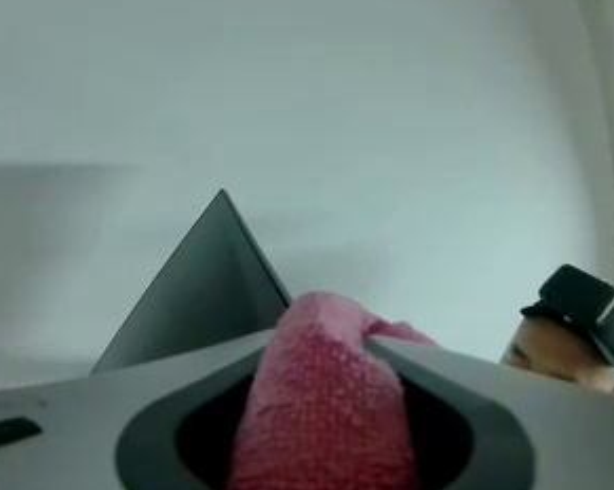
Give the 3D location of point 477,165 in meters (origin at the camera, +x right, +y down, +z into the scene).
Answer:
(0.428, -0.185, 0.714)

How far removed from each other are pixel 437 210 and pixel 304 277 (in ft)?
1.151

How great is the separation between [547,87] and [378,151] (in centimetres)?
64.2

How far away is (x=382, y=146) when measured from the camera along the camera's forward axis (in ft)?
1.911

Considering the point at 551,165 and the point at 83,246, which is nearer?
the point at 83,246

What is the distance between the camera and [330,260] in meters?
0.656

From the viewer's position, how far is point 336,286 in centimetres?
69.0

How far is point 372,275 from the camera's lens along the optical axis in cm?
72.6

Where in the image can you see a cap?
[579,309]

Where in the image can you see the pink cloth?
(321, 450)

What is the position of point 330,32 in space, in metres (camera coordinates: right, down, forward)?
(0.035, -0.343, 0.443)

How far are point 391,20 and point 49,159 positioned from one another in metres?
0.607

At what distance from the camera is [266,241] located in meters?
0.577

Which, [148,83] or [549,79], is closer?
[148,83]

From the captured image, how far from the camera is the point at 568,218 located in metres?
1.082

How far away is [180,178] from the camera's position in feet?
1.534

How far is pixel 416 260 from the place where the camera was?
0.765m

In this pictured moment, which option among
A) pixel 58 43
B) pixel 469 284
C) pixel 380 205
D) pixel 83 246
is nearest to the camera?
pixel 58 43

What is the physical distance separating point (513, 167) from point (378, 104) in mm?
522
